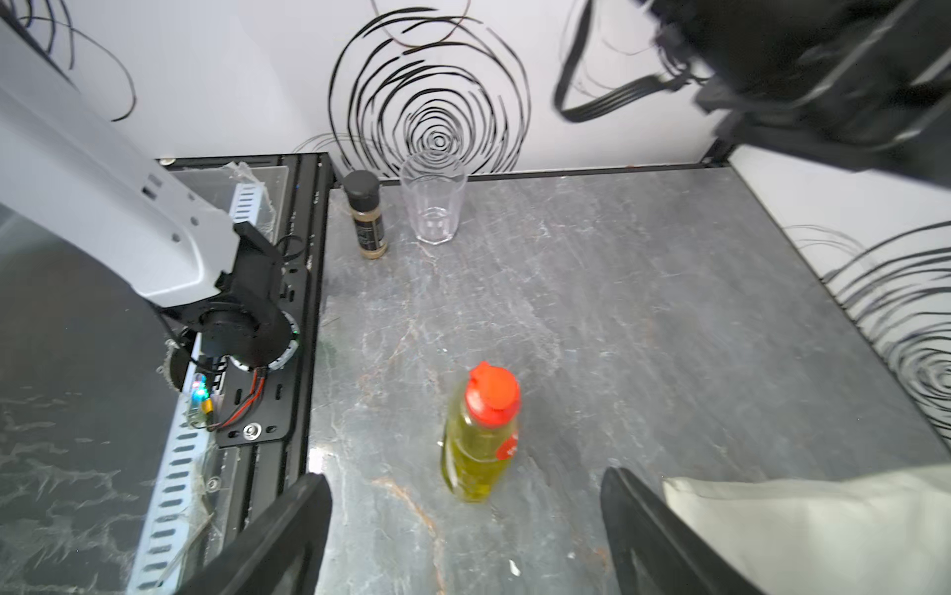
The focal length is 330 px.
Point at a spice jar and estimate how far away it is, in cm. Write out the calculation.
Position in the image: (361, 184)
Edge pixels: (357, 170), (380, 256)
Size in pixels = sqrt((380 - 357)**2 + (256 - 170)**2) = 89 px
Actual size ~ 10.5 cm
Depth = focal length * actual size / size in pixels = 330 * 10.5 / 89 = 38.9 cm
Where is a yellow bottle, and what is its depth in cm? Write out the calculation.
Position in the image: (480, 439)
Edge pixels: (446, 426), (517, 439)
Size in pixels = sqrt((517 - 446)**2 + (439 - 426)**2) = 72 px
Actual size ~ 4.3 cm
Depth = focal length * actual size / size in pixels = 330 * 4.3 / 72 = 19.7 cm
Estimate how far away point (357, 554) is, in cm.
29.7
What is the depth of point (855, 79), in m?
0.10
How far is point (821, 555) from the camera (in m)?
0.21
